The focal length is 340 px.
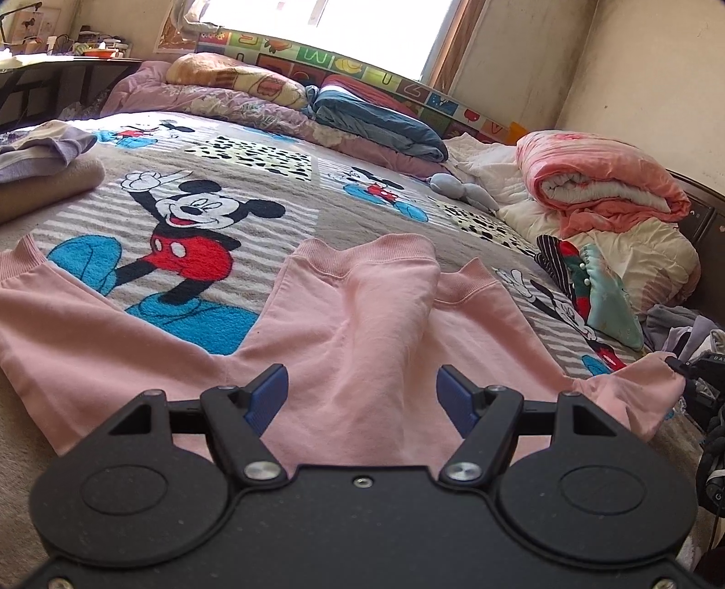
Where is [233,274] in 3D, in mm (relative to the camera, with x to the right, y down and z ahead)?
(-109, -17, 274)

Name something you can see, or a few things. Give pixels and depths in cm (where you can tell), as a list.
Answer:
- desk (65,67)
- rolled pink quilt (604,181): 77.8 cm
- pink sweatshirt (362,327): 23.0 cm
- Mickey Mouse blanket (193,227): 31.9 cm

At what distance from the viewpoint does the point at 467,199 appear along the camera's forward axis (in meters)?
1.080

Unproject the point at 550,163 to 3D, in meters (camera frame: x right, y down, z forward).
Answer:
(0.548, -0.381, 0.831)

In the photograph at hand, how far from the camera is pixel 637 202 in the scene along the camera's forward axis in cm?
75.0

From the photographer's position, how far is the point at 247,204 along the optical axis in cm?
40.5

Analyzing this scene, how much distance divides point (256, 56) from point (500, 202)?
4.233ft

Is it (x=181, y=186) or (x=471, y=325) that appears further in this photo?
(x=181, y=186)

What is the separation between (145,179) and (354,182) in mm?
464

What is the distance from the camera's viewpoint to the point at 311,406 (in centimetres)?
18.3

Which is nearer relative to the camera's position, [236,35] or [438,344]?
[438,344]

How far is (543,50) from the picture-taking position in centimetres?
138.3

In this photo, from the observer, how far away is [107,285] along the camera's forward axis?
19.9 cm

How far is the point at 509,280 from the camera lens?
0.532 meters

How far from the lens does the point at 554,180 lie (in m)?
0.843

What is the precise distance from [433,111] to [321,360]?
5.513ft

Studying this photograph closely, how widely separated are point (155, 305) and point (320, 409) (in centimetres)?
13.4

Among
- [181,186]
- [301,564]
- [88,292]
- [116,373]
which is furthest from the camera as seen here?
[181,186]
